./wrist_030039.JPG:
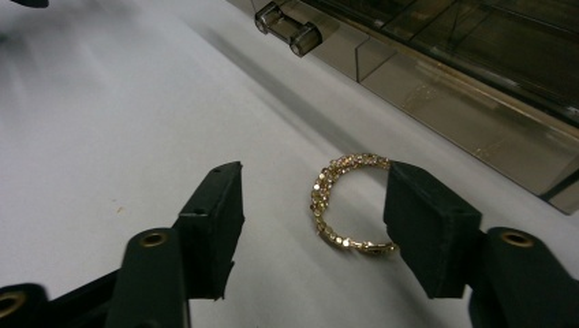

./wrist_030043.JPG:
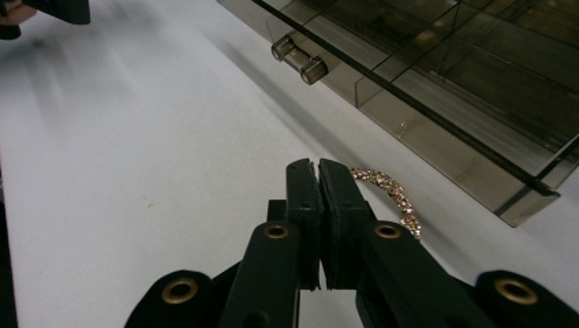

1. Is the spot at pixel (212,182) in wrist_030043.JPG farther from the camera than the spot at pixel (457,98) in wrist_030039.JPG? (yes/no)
yes
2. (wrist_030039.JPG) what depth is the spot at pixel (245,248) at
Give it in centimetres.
12.8
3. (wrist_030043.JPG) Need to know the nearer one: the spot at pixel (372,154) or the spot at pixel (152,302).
spot at pixel (152,302)
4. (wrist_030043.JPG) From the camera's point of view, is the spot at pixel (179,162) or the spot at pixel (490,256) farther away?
spot at pixel (179,162)
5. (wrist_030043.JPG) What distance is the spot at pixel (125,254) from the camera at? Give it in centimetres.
16.2
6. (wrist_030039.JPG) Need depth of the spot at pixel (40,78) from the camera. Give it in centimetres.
23.1
